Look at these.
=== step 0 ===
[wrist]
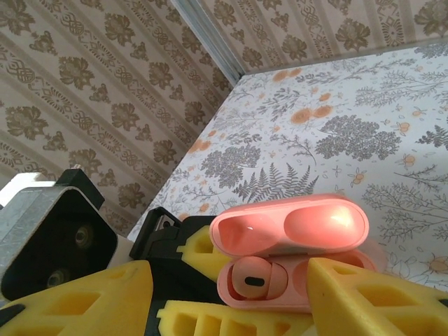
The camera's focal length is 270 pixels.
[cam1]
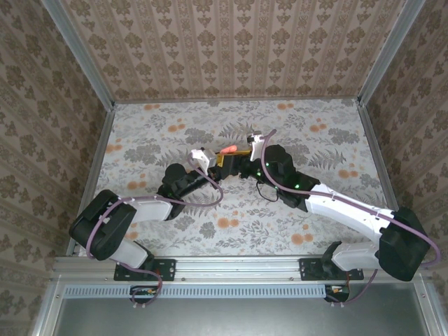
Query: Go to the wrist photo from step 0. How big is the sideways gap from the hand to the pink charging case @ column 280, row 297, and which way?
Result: 18 millimetres right.
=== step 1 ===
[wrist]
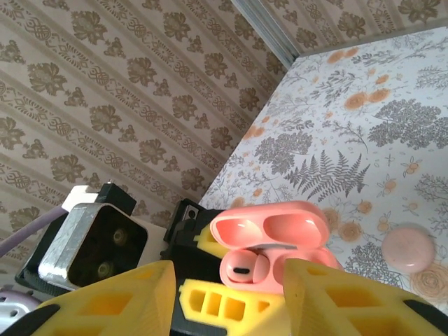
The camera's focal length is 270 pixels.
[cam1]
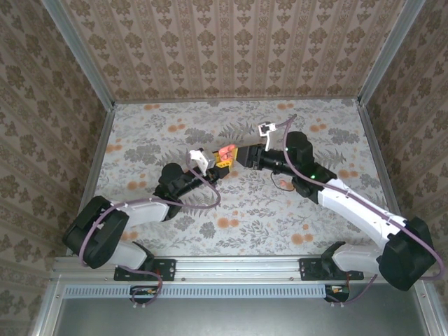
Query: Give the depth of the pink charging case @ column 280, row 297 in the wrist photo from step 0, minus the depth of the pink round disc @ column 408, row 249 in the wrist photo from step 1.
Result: -192 millimetres.
